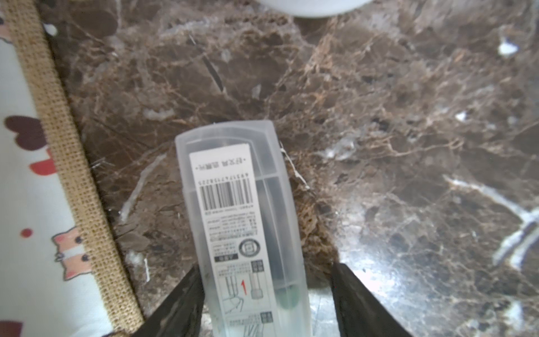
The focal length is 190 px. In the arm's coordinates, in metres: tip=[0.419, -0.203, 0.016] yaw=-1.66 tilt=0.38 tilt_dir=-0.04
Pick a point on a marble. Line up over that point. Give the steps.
Marble: at (386, 88)
Spot straight below the gripper: (267, 275)
Offset right in the picture ≈ 0.054 m
Offset up in the picture ≈ 0.085 m
Picture right, in the arm's axes = (cos(yaw), sin(yaw)) = (cos(-1.66), sin(-1.66)) = (-0.089, -0.996)
Picture up, in the arm's axes = (-sin(yaw), cos(yaw)) = (0.996, -0.089)
Move = offset right * picture right + offset up * picture up = 0.054 * (-0.089, -0.996) + 0.085 * (0.996, -0.089) = (0.080, -0.061) m
New position = tip + move = (0.419, -0.203) + (0.080, -0.061) = (0.499, -0.264) m
Distance to move = sqrt(0.080^2 + (-0.061)^2) = 0.101 m
Lined up before the move (within 0.02 m)? 0.101 >= 0.02, so no
